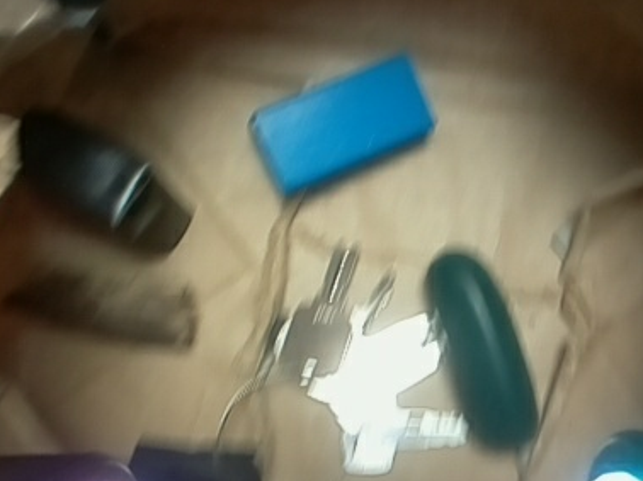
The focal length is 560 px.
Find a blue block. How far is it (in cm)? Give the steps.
Position in the image: (318, 135)
Opposite edges: (264, 158), (423, 93)
Size in the image = √((423 - 264)² + (158 - 93)²) = 172 px
True size ≈ 6.2 cm
Distance = focal length × true size / size in the image = 560 × 6.2 / 172 = 20.2 cm
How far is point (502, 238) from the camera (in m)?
0.210
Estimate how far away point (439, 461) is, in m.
0.200
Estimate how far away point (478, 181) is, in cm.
21.3
